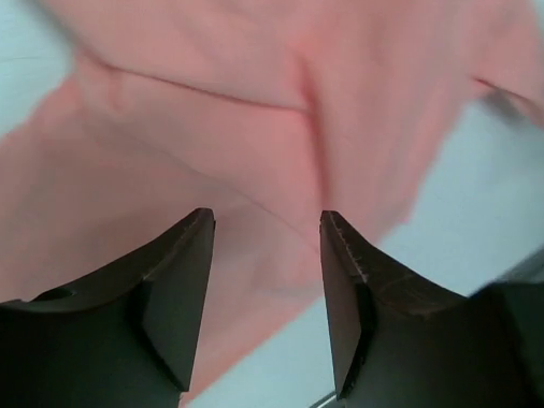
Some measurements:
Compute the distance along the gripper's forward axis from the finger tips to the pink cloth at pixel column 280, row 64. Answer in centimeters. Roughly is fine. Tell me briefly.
About 11 centimeters.
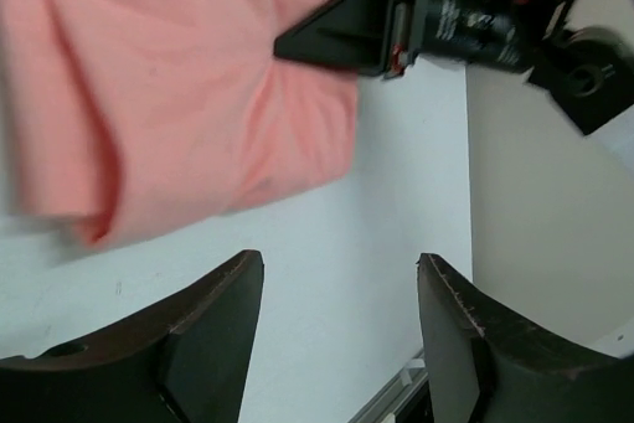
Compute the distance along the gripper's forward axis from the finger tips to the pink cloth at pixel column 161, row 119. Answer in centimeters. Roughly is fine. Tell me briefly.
About 13 centimeters.
